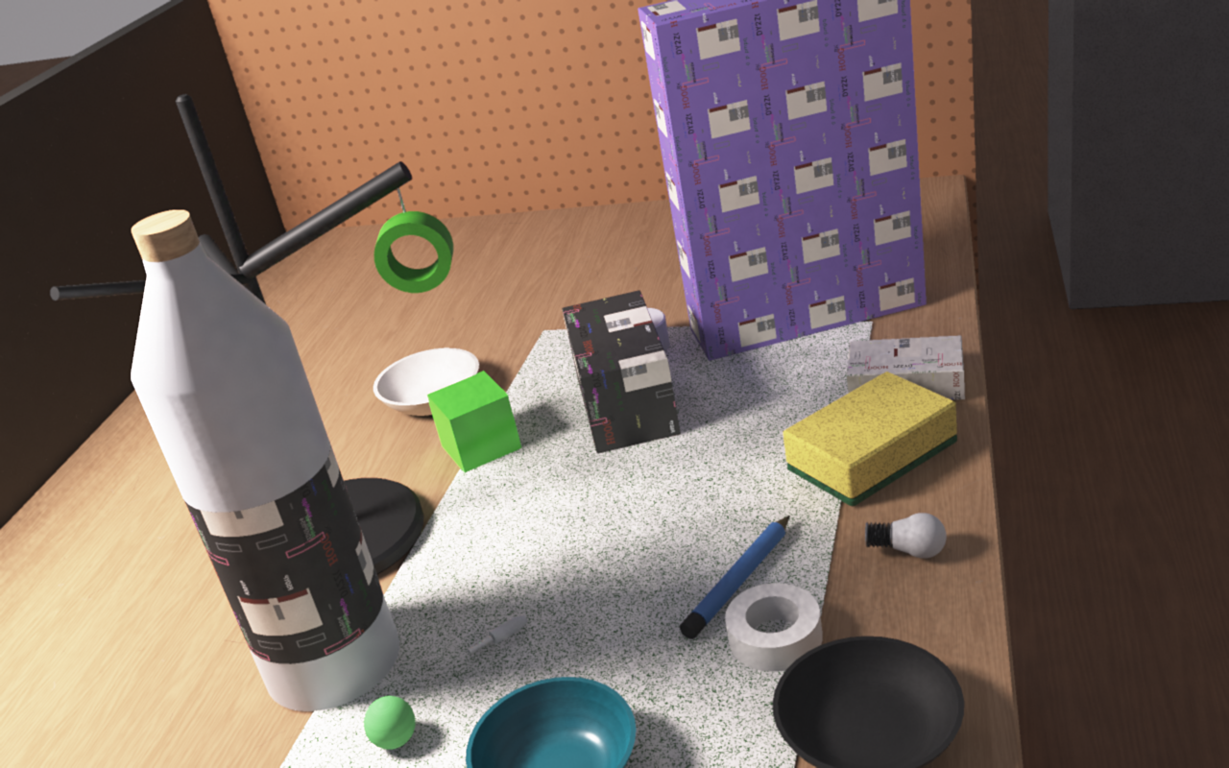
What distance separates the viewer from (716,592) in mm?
773

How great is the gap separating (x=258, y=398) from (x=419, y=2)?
75.3 centimetres

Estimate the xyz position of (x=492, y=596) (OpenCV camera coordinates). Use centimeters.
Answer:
(-8.2, 14.2, 82.8)

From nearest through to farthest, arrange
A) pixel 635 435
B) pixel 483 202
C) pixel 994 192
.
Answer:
pixel 635 435 → pixel 483 202 → pixel 994 192

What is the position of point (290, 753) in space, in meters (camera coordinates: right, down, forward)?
(-0.193, 0.220, 0.737)

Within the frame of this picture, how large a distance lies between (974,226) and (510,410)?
60.6 centimetres

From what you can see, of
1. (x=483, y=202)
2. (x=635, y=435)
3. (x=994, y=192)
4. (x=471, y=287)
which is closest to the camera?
(x=635, y=435)

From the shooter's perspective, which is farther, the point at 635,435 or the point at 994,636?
the point at 635,435

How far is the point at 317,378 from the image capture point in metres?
1.143

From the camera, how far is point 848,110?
0.959m

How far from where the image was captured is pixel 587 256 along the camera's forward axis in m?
1.268

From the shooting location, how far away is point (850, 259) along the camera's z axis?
102.2cm

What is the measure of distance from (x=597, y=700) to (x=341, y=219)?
336 millimetres

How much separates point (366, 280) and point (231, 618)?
531 mm

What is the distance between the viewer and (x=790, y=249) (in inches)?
39.63

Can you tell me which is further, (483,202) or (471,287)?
(483,202)

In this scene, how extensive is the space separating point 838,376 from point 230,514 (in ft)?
1.636

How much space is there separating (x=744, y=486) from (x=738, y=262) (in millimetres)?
209

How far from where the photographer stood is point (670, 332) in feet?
3.598

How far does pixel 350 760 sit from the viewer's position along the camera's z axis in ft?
2.371

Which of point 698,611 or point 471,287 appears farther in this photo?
point 471,287

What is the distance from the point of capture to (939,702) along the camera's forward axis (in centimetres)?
66.8

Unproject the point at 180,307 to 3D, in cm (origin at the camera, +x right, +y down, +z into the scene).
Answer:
(-22.6, -4.0, 64.4)
